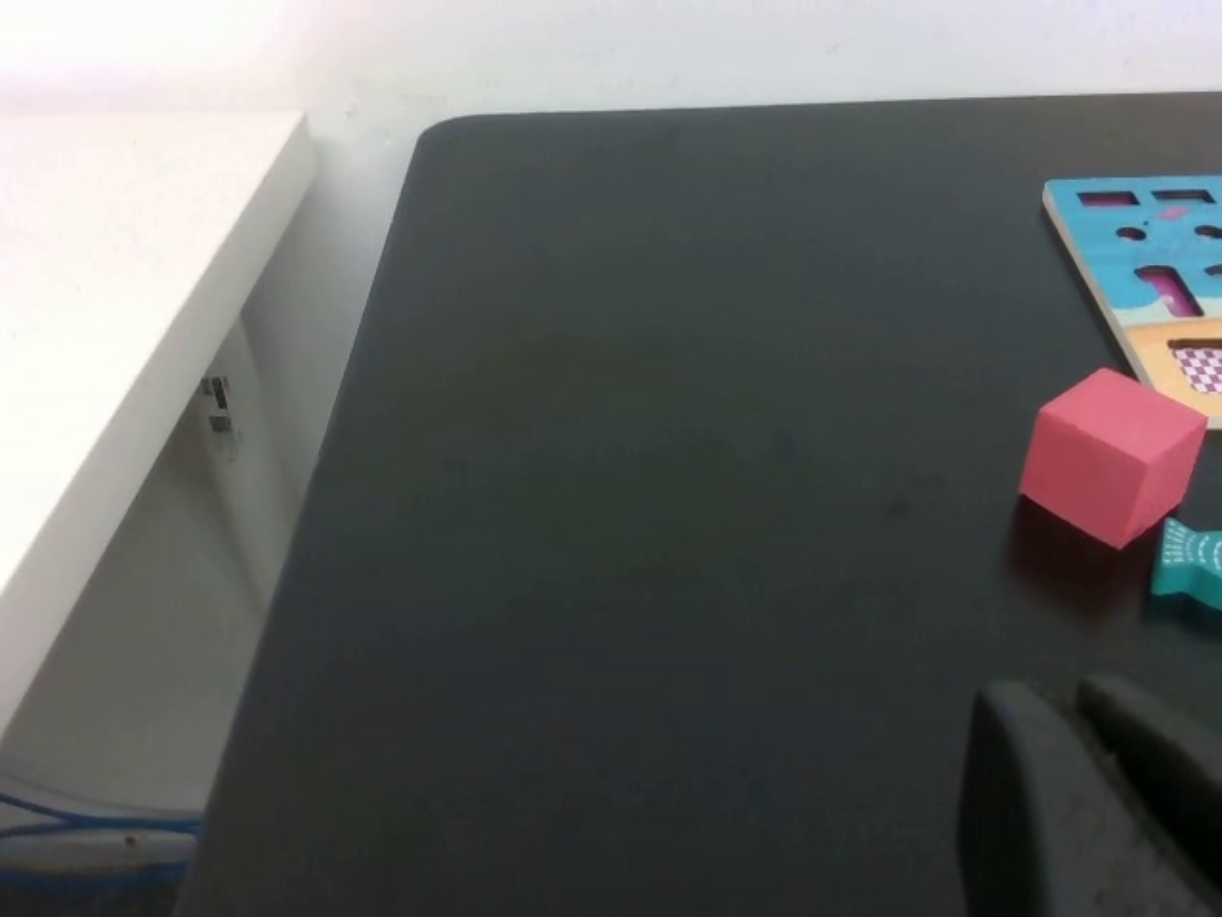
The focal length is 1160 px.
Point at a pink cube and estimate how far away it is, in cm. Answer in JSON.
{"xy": [1114, 449], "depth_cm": 30.6}
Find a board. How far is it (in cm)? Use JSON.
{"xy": [1142, 237], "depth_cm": 45.7}
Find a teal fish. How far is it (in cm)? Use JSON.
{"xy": [1190, 554], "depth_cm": 30.1}
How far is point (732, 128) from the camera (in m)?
0.548
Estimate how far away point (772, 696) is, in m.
0.281
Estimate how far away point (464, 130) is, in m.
0.551
